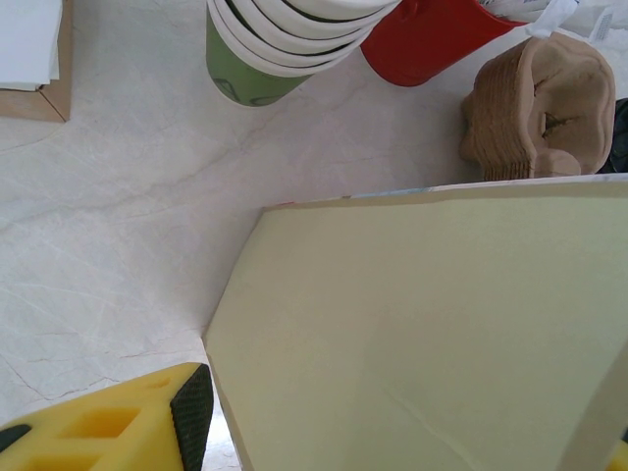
How far does the camera sit from the red holder at (421, 44)? Report lengths in meters. About 0.281 metres.
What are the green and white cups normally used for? Holding drinks
depth check: pixel (393, 150) vs the table at (117, 196), which is farther Pixel (393, 150).
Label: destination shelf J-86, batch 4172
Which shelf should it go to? Shelf J-86
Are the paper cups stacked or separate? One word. Stacked
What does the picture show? A large beige panel, stacked cups, a red container and a stack of molded brown cardboard on a pale marbled surface, with yellow gripper parts at the bottom edge.
I'd like the distance from the camera to pixel (586, 148). Report lengths in meters. About 0.318 metres.
If I'm looking through this camera, how far away is pixel (469, 300)? Report lengths in meters. About 0.075 metres.
